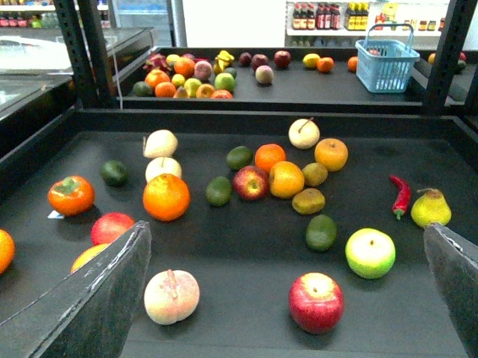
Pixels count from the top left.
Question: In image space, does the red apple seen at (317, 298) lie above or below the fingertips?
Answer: Below

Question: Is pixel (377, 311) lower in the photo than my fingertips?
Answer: Yes

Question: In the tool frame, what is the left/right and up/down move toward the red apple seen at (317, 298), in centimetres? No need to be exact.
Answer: Right by 8 cm and down by 35 cm

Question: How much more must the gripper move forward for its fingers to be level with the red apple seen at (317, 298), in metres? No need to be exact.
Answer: 0.24 m

